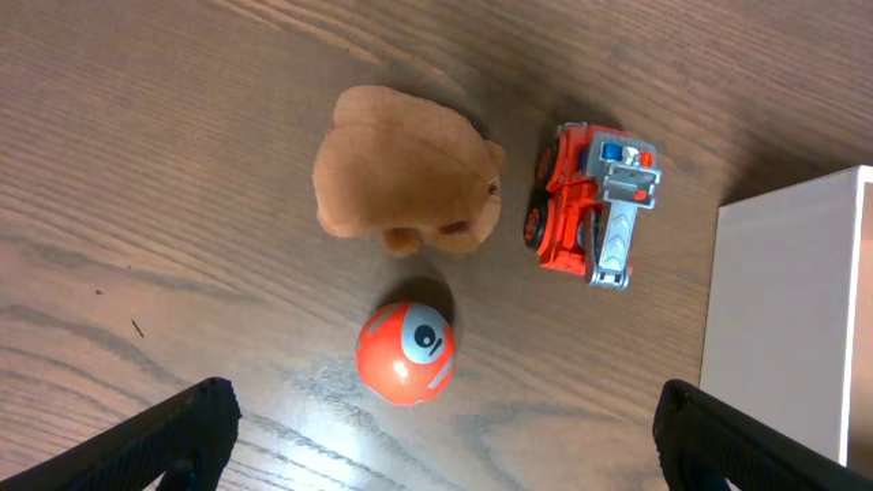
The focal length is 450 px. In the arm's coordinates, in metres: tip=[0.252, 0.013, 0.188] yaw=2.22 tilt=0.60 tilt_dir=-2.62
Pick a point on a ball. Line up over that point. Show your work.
Ball: at (404, 352)
Spot straight below the gripper: (414, 345)
Gap right in the image ≈ -0.004 m
Gap up in the image ≈ -0.004 m
Image right, in the arm's axes = (cos(yaw), sin(yaw)) = (cos(2.22), sin(2.22)) = (-0.605, 0.797)
Image up, in the arm's axes = (-sin(yaw), cos(yaw)) = (-0.797, -0.605)
Move = gap right × image right + gap up × image up = -0.004 × (-0.605, 0.797) + (-0.004) × (-0.797, -0.605) = (0.006, -0.001) m
Goal = tip + move = (0.252, 0.013) + (0.006, -0.001) = (0.258, 0.012) m
Length of the move = √(0.006² + (-0.001)²) = 0.006 m
Already lined up (within 0.02 m)? 0.006 < 0.02, so yes
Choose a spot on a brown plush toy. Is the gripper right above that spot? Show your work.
Brown plush toy: at (407, 164)
Spot straight below the gripper: (414, 345)
Gap right in the image ≈ -0.006 m
Gap up in the image ≈ 0.088 m
Image right, in the arm's axes = (cos(yaw), sin(yaw)) = (cos(2.22), sin(2.22)) = (-0.605, 0.797)
Image up, in the arm's axes = (-sin(yaw), cos(yaw)) = (-0.797, -0.605)
Move = gap right × image right + gap up × image up = -0.006 × (-0.605, 0.797) + 0.088 × (-0.797, -0.605) = (-0.067, -0.058) m
Goal = tip + move = (0.252, 0.013) + (-0.067, -0.058) = (0.185, -0.045) m
Length of the move = √((-0.067)² + (-0.058)²) = 0.089 m
Lined up (within 0.02 m)? 0.089 ≥ 0.02, so no
